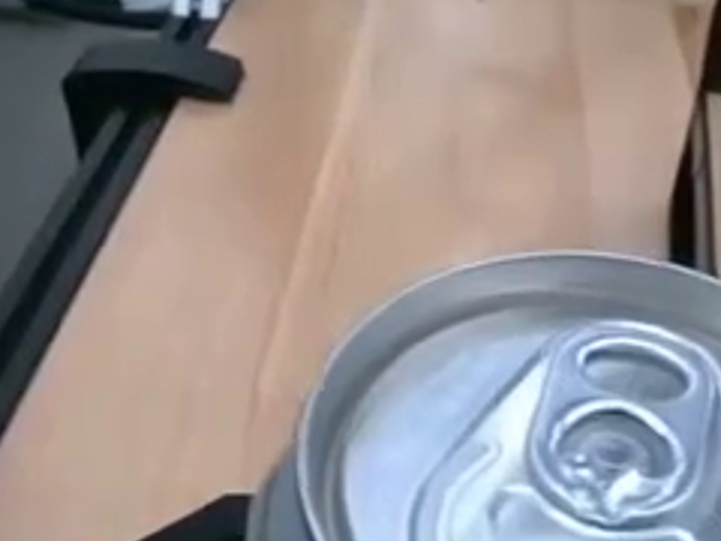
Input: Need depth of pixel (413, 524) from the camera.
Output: 0.079 m
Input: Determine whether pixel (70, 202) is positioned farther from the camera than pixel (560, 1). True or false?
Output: false
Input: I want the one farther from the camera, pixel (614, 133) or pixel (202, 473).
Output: pixel (614, 133)
